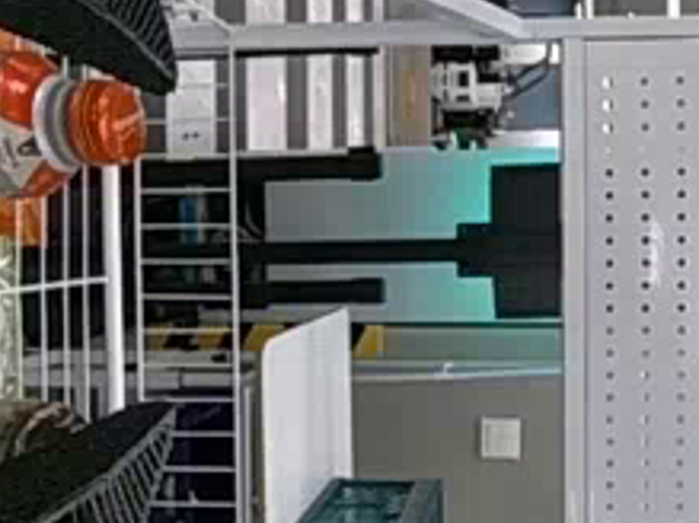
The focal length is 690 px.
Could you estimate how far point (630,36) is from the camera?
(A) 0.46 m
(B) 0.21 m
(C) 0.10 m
(A) 0.46 m
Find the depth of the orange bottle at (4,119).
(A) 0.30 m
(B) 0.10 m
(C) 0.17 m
(A) 0.30 m
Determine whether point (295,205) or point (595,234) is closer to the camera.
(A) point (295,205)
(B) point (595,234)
(B) point (595,234)
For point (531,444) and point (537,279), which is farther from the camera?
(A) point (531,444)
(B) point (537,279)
(A) point (531,444)
